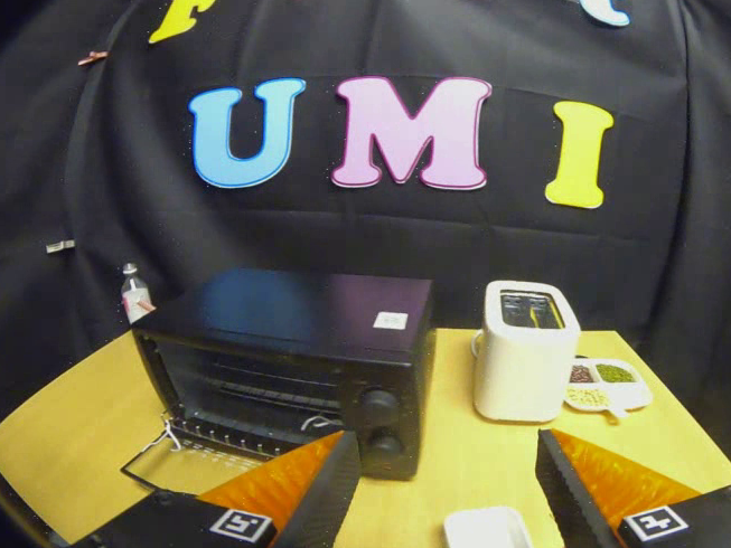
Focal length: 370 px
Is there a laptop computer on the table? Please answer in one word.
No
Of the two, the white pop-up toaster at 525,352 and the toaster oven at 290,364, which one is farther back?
The white pop-up toaster.
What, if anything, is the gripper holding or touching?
Nothing; it is empty.
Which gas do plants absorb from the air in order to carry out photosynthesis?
Carbon dioxide
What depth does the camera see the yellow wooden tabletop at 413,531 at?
Roughly 26.3 cm.
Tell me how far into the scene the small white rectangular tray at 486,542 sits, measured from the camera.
Roughly 22.2 cm.
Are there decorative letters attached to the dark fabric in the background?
Yes, there are.
